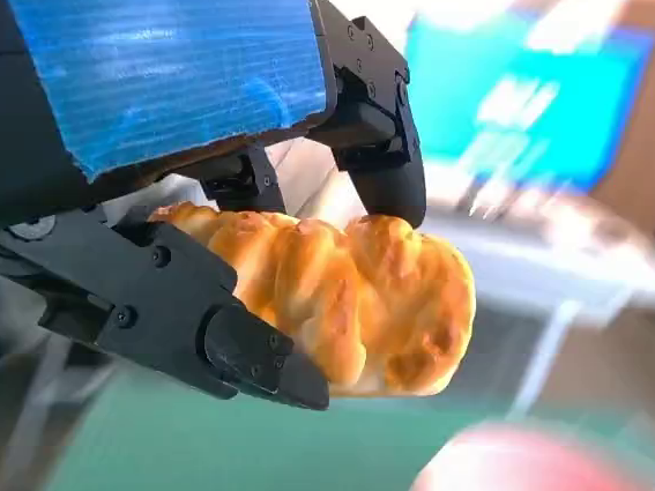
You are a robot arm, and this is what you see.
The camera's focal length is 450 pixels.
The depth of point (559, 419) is 52.7cm.
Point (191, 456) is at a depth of 37.6cm.
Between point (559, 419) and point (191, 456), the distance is 41.8cm.
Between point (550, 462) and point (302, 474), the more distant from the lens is point (302, 474).
